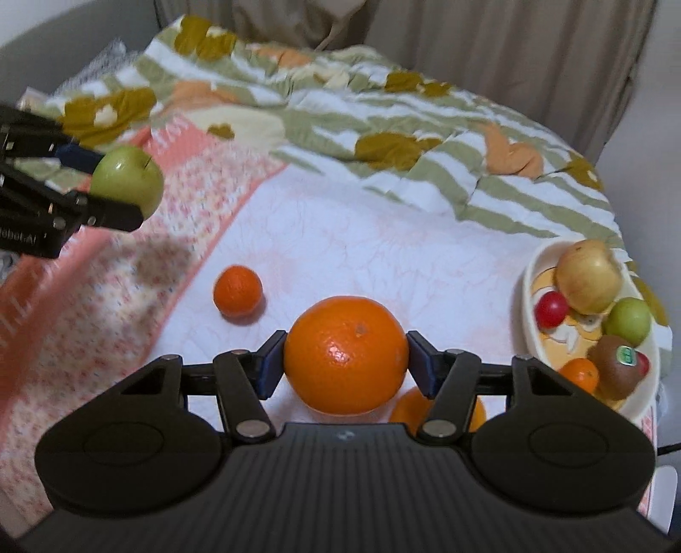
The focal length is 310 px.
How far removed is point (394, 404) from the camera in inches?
7.53

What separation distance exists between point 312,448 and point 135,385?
0.176ft

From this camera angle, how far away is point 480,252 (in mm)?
285

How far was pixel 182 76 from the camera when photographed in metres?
0.745

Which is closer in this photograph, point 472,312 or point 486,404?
point 486,404

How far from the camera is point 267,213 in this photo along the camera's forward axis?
0.282 m

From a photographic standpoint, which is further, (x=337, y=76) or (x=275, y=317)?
(x=337, y=76)

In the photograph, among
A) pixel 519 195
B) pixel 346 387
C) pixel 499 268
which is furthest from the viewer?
pixel 519 195

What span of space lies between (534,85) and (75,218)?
1460 millimetres

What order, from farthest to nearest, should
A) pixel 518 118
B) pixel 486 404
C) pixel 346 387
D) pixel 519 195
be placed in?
pixel 518 118
pixel 519 195
pixel 486 404
pixel 346 387

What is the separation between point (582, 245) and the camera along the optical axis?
23.6 centimetres

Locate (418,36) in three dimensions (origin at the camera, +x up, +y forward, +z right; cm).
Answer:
(90.8, 102.3, 30.0)

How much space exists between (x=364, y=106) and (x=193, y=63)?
1.820ft

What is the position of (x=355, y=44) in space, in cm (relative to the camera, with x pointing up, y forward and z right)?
(89.3, 109.1, 4.5)

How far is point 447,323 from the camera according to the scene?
0.235 meters

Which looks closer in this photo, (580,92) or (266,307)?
(266,307)

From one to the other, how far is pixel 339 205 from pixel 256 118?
48.3cm

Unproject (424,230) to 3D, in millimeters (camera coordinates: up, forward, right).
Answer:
(29, 294, 76)

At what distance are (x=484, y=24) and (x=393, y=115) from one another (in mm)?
667

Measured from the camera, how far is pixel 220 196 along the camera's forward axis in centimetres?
28.8

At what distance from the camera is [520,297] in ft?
0.848

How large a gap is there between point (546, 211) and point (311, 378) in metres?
0.749

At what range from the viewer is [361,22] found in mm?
1001
